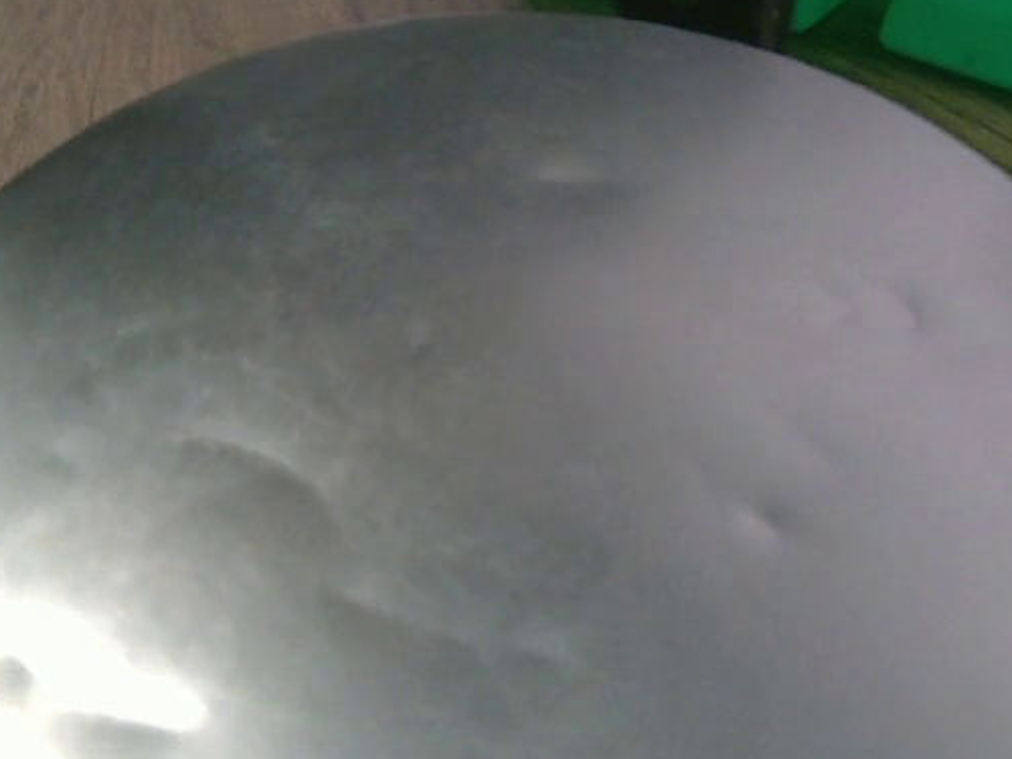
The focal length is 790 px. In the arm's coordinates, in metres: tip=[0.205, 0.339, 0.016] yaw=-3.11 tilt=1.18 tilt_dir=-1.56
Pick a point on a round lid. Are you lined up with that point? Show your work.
Round lid: pixel (466, 454)
Where the gripper would land, going straight down: (482, 693)
Error right in the picture ≈ -0.002 m
Error up in the picture ≈ -0.009 m (measured parallel to the ground, though from here the point appears above the landing spot)
Picture right, in the arm's axes = (cos(yaw), sin(yaw)) = (cos(-3.11), sin(-3.11)) = (-1.000, -0.032)
Picture up, in the arm's axes = (-sin(yaw), cos(yaw)) = (0.032, -1.000)
Move = error right × picture right + error up × picture up = -0.002 × (-1.000, -0.032) + (-0.009) × (0.032, -1.000) = (0.002, 0.009) m
New position = tip + move = (0.205, 0.339) + (0.002, 0.009) = (0.207, 0.348) m
Distance to move = √(0.002² + 0.009²) = 0.009 m
Lined up (within 0.02 m)? 0.009 < 0.02, so yes
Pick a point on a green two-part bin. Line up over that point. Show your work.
Green two-part bin: pixel (1010, 5)
Where the gripper would land, going straight down: (482, 693)
Error right in the picture ≈ 0.117 m
Error up in the picture ≈ 0.145 m
Picture right, in the arm's axes = (cos(yaw), sin(yaw)) = (cos(-3.11), sin(-3.11)) = (-1.000, -0.032)
Picture up, in the arm's axes = (-sin(yaw), cos(yaw)) = (0.032, -1.000)
Move = error right × picture right + error up × picture up = 0.117 × (-1.000, -0.032) + 0.145 × (0.032, -1.000) = (-0.112, -0.149) m
New position = tip + move = (0.205, 0.339) + (-0.112, -0.149) = (0.093, 0.190) m
Distance to move = √((-0.112)² + (-0.149)²) = 0.186 m
Already lined up (within 0.02 m)? 0.186 ≥ 0.02, so no
